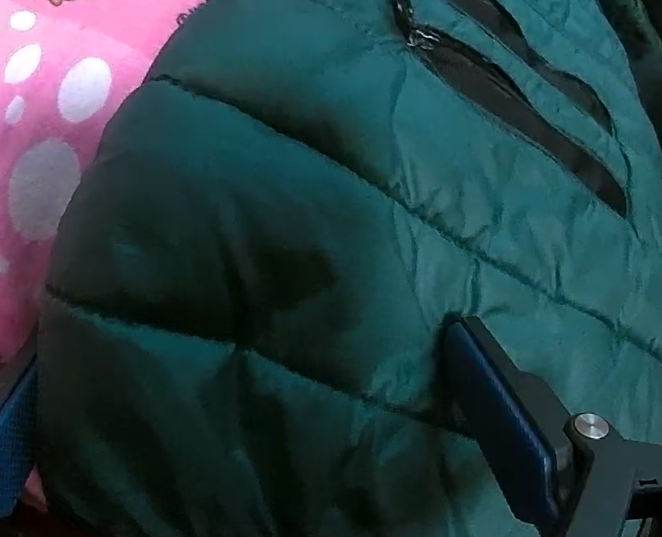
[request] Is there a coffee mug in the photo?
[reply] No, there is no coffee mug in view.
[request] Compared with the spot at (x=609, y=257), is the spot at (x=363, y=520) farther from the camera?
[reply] No
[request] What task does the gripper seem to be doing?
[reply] Handling or folding a padded garment
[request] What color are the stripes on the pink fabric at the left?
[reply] It has white and gray dots, not stripes.
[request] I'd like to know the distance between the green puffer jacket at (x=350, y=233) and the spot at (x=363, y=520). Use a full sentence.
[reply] The Euclidean distance from the green puffer jacket at (x=350, y=233) to the spot at (x=363, y=520) measures 5.8 centimetres.
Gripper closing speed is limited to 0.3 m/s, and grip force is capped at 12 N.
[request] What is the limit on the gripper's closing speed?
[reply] The gripper's closing speed is limited to 0.3 m/s.
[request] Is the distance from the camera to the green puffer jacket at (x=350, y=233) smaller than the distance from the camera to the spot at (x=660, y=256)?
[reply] Yes
